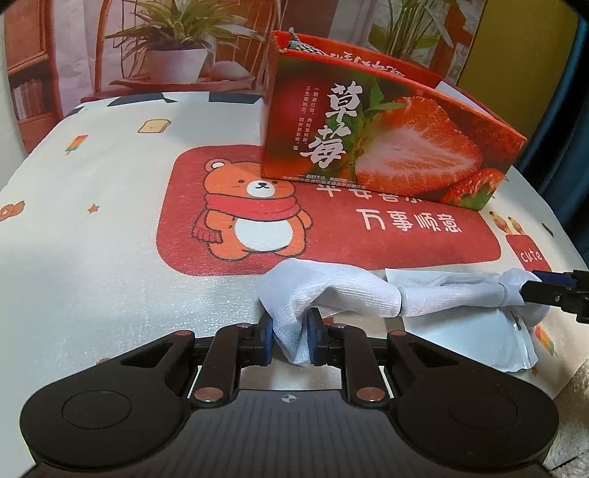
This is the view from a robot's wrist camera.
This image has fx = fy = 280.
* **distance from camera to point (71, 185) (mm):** 217
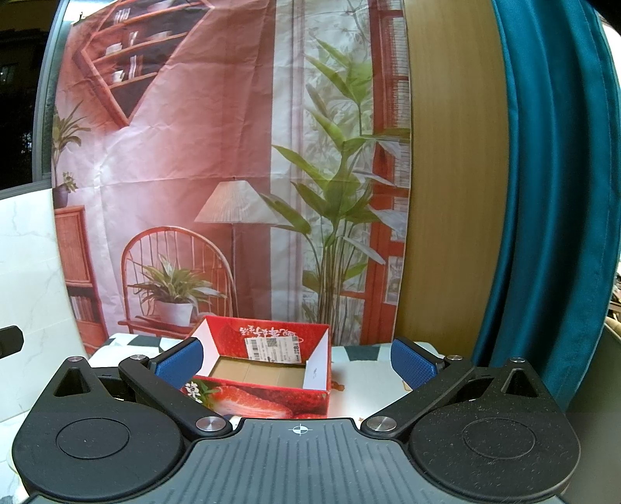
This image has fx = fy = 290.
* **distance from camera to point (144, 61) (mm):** 629
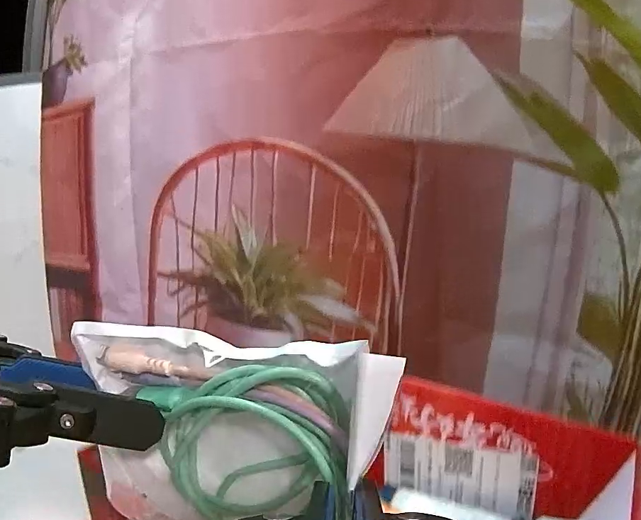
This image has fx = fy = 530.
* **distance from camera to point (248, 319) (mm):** 725
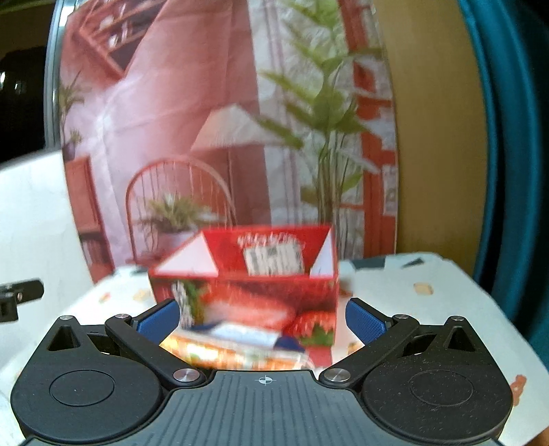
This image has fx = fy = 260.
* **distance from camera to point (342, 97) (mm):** 612
